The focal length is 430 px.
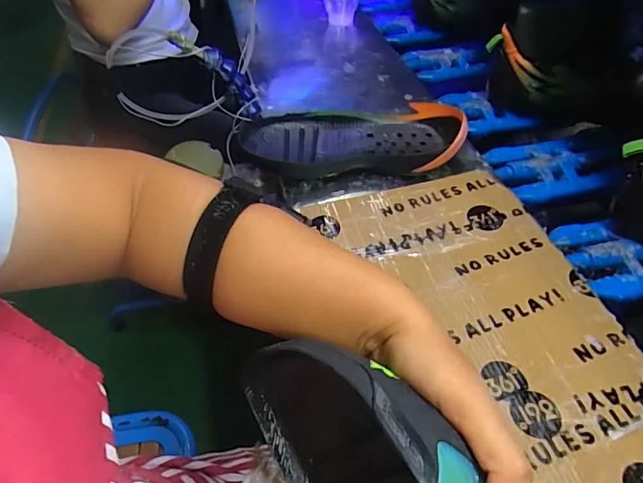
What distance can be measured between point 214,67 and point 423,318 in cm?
38.5

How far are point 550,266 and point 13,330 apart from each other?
1.407 ft

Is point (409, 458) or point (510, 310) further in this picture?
point (510, 310)

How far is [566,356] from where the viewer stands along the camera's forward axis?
14.63 inches

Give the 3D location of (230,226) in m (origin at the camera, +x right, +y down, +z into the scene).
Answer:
(-0.055, -0.009, 0.255)

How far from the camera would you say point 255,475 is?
224mm

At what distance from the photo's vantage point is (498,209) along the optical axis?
47.3 cm

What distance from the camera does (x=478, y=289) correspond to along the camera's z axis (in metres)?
0.413

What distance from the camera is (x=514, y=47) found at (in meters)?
0.598

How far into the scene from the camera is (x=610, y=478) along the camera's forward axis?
316mm

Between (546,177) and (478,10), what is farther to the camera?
(478,10)

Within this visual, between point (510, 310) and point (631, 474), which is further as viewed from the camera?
point (510, 310)

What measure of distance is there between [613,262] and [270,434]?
1.336ft

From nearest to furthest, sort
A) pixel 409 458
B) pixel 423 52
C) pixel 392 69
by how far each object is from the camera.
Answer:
1. pixel 409 458
2. pixel 392 69
3. pixel 423 52

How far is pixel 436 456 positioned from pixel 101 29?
0.631m

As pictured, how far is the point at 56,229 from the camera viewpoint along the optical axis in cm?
21.2

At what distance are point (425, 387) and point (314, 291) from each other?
7.5 centimetres

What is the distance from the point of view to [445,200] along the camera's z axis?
48.5 cm

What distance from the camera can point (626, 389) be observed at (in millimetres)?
355

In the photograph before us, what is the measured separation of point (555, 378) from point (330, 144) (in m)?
0.327

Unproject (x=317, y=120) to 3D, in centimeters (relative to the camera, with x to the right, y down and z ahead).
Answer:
(-0.7, -15.2, 54.8)

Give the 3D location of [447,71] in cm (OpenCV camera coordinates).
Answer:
(20.6, -28.4, 74.6)

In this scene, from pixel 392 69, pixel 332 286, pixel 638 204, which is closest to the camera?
pixel 332 286
